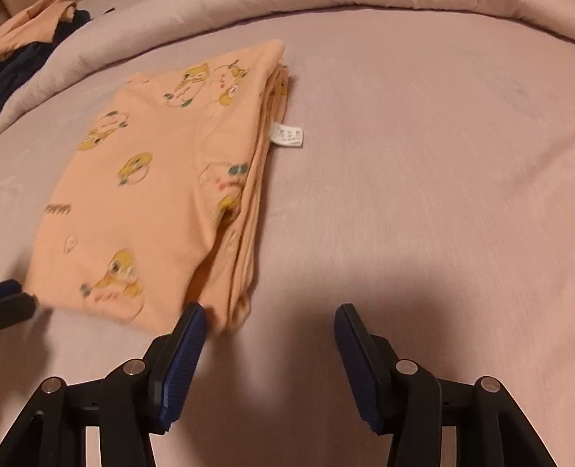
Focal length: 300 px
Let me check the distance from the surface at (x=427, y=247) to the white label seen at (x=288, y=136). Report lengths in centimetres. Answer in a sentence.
That's roughly 10.1 cm.
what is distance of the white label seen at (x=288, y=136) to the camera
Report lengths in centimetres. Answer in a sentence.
The white label seen at (x=288, y=136) sits about 17.1 cm away.
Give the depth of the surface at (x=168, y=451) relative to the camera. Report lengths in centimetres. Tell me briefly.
Around 9.5 cm.
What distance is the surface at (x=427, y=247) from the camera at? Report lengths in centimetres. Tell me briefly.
12.3 cm from the camera.
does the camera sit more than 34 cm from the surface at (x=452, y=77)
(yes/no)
no
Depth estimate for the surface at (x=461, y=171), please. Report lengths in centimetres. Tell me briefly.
Looks like 14.0 cm.
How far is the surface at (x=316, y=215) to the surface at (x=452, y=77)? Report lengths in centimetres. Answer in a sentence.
I'd say 17.2 cm.
